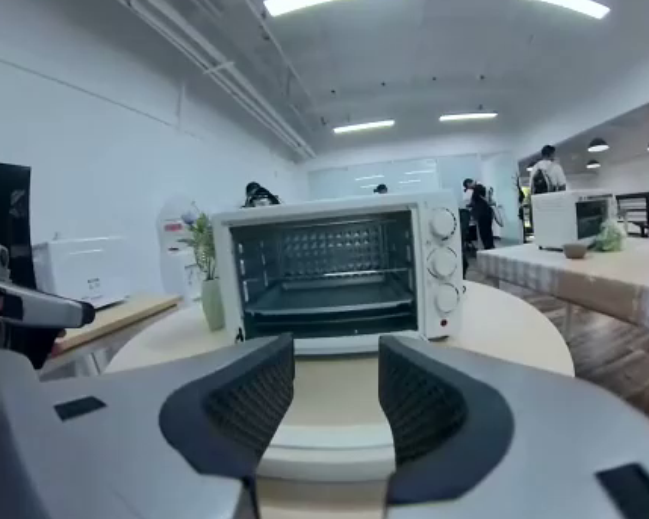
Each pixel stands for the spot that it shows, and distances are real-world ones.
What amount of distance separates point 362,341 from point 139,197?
7.726 ft

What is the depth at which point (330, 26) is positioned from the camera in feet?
7.746

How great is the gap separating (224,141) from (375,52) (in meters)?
3.063

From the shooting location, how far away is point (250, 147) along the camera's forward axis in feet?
11.823

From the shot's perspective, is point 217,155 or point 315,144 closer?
point 217,155

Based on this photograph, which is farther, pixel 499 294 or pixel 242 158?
pixel 242 158

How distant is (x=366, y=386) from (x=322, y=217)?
0.889 feet

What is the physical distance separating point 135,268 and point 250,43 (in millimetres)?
3457

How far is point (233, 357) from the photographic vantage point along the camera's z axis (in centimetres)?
8.2

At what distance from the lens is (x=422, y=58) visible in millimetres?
3064

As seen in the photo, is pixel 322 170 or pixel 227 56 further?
pixel 322 170

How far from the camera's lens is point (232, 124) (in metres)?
3.062

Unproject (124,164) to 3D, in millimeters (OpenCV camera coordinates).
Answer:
(-1796, -775, 1554)

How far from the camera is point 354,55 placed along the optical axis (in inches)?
120.62

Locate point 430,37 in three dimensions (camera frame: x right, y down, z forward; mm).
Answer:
(1765, -3643, 2491)

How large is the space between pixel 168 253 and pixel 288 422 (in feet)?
7.577

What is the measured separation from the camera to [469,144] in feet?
14.791

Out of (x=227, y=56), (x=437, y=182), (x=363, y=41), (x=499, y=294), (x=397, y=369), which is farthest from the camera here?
(x=437, y=182)

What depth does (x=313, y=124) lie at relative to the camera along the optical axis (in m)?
5.070

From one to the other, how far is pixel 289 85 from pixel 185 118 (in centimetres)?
248.0

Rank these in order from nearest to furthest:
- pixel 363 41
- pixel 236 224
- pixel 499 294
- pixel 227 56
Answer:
pixel 236 224 → pixel 499 294 → pixel 227 56 → pixel 363 41

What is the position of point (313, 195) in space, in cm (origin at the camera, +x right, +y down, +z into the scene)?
(-26.8, -155.3, 544.7)

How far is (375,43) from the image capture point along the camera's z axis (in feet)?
9.000
